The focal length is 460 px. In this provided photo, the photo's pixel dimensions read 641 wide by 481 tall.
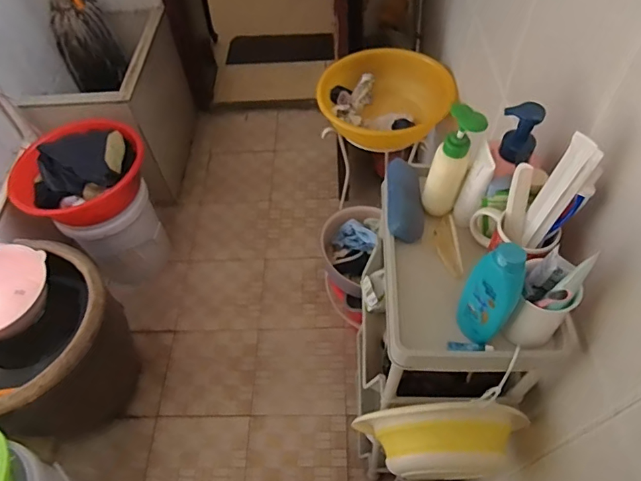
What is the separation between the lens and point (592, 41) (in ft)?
1.946

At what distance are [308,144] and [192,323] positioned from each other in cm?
100.0

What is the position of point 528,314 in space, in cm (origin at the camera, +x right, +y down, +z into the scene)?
(25.8, 9.3, 56.4)

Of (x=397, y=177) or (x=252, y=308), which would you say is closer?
(x=397, y=177)

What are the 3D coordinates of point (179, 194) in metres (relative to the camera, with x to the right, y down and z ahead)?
(-0.625, -0.199, 2.038)

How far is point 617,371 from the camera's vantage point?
53.5 centimetres

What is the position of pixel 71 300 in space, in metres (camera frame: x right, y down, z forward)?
(-0.750, 0.183, 1.369)

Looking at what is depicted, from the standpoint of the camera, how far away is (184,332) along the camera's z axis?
1658 mm

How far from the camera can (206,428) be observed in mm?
1422

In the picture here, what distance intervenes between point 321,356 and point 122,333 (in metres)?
0.648

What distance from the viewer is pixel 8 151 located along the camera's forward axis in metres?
1.548

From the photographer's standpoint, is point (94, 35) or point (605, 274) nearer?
point (605, 274)

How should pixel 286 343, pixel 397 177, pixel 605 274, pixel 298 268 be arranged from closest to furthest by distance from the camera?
pixel 605 274
pixel 397 177
pixel 286 343
pixel 298 268

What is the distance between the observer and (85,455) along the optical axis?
1366mm

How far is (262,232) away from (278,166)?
0.387 meters

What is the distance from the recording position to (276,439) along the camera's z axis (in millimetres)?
1393

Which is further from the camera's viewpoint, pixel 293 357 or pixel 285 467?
pixel 293 357

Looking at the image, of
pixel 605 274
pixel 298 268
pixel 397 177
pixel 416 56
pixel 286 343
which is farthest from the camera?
pixel 298 268

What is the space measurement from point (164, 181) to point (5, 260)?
770 mm

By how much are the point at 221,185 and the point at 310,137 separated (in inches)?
19.13

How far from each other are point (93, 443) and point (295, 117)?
1.708 meters

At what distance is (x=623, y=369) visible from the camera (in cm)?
52.5

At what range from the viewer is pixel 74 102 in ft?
5.450
